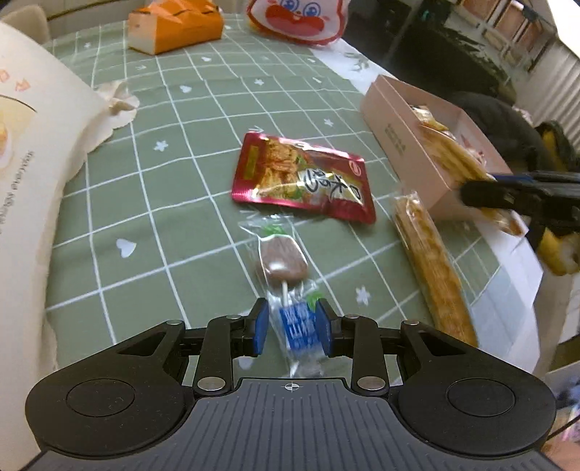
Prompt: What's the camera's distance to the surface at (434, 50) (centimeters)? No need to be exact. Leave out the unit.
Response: 152

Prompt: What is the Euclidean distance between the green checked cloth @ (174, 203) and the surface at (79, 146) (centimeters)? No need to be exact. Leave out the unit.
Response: 11

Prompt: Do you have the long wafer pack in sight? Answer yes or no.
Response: yes

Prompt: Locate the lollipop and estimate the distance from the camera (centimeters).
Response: (282, 261), 19 cm

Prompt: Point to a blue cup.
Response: not in the image

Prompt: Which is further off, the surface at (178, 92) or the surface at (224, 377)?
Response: surface at (178, 92)

